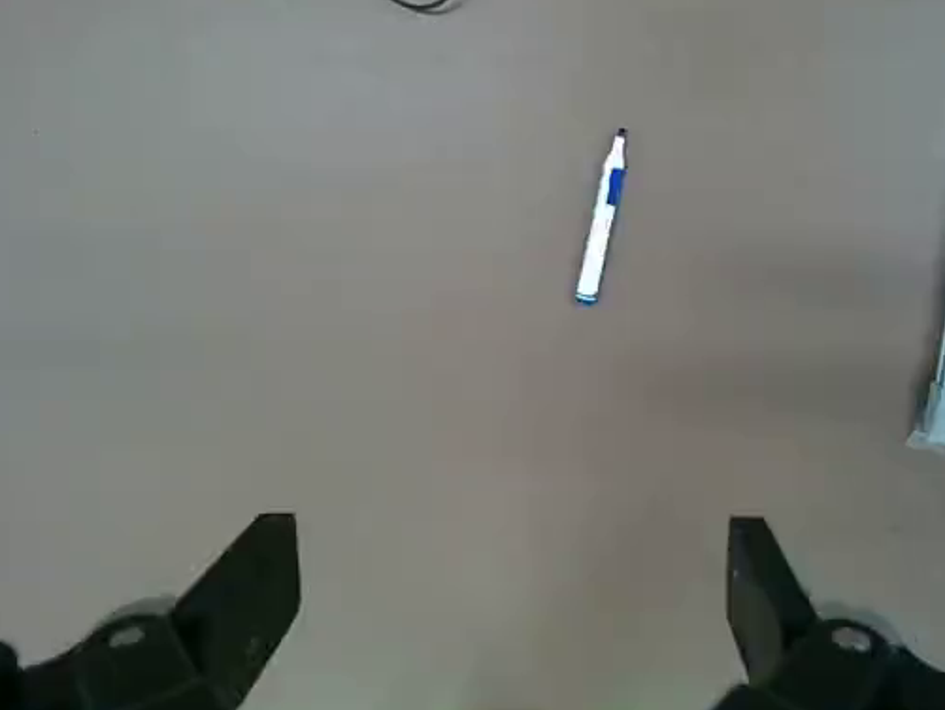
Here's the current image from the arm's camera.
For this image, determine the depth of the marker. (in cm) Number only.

56.0

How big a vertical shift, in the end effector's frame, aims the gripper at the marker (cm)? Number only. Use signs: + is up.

+5.4

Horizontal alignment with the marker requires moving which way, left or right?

right

